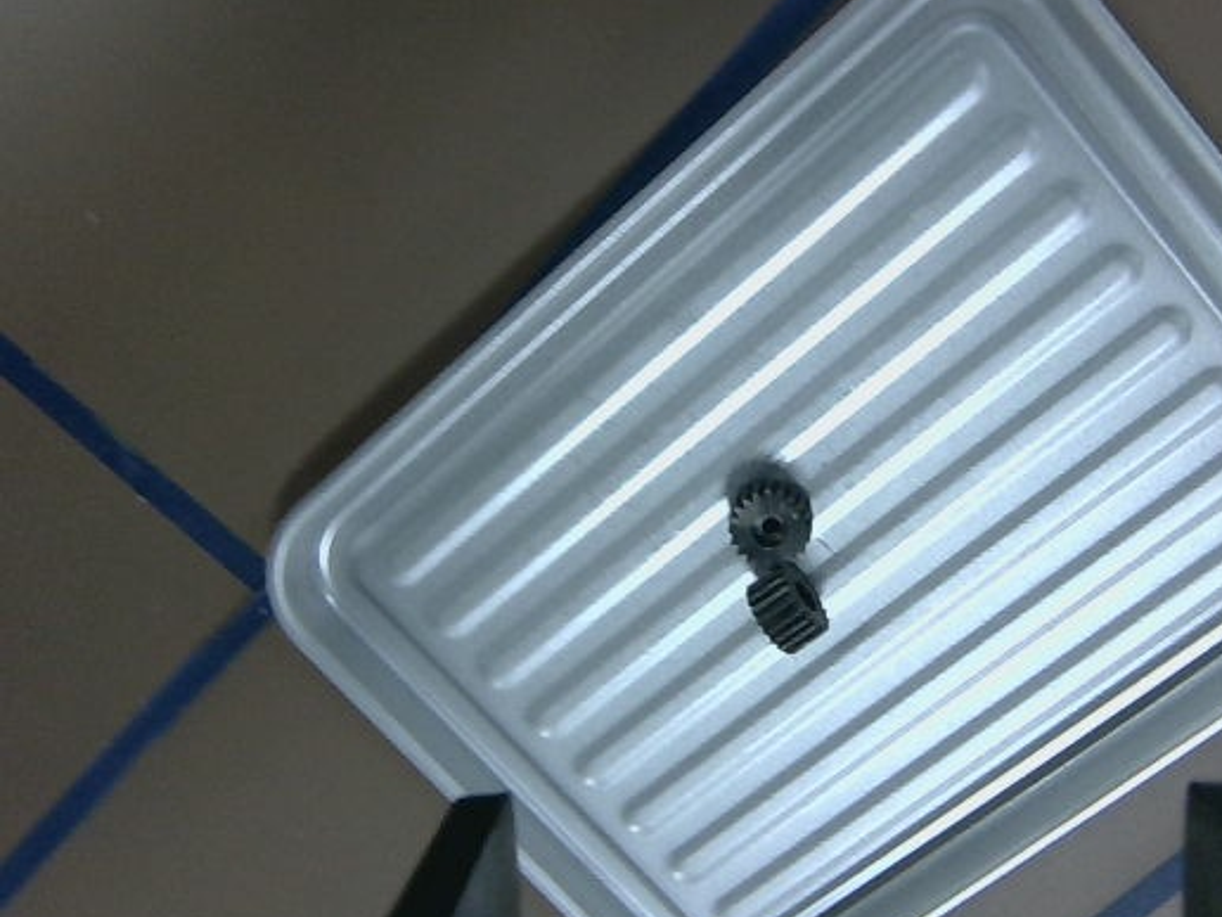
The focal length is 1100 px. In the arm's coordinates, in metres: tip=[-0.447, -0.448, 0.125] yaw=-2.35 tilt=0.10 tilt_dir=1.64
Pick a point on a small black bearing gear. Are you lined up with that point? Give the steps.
Small black bearing gear: pixel (787, 605)
Where the gripper would land: (842, 541)
Gap right in the image: about -0.014 m
Gap up in the image: about -0.011 m
Image right, in the arm's axes = (cos(yaw), sin(yaw)) = (cos(-2.35), sin(-2.35)) = (-0.703, -0.711)
Image up, in the arm's axes = (-sin(yaw), cos(yaw)) = (0.711, -0.703)
Move = gap right * image right + gap up * image up = -0.014 * (-0.703, -0.711) + (-0.011) * (0.711, -0.703) = (0.002, 0.018) m
New position = tip + move = (-0.447, -0.448) + (0.002, 0.018) = (-0.445, -0.430) m
Distance to move = sqrt(0.002^2 + 0.018^2) = 0.018 m
Lined up (within 0.02 m)? 0.018 < 0.02, so yes
